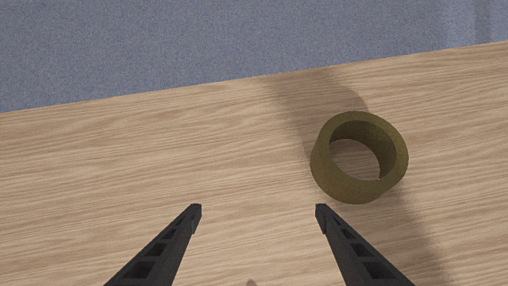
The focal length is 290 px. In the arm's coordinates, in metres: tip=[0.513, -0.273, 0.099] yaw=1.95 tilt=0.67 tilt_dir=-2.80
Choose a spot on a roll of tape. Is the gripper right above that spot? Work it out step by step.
Roll of tape: pixel (373, 139)
Going straight down, the gripper lands at: (254, 252)
Error right in the image ≈ 0.150 m
Error up in the image ≈ 0.132 m
Image right, in the arm's axes = (cos(yaw), sin(yaw)) = (cos(1.95), sin(1.95)) = (-0.370, 0.929)
Image up, in the arm's axes = (-sin(yaw), cos(yaw)) = (-0.929, -0.370)
Move = error right × image right + error up × image up = 0.150 × (-0.370, 0.929) + 0.132 × (-0.929, -0.370) = (-0.178, 0.091) m
Target = tip + move = (0.513, -0.273) + (-0.178, 0.091) = (0.335, -0.182) m
Distance to move = √((-0.178)² + 0.091²) = 0.200 m
Lined up (within 0.02 m)? 0.200 ≥ 0.02, so no
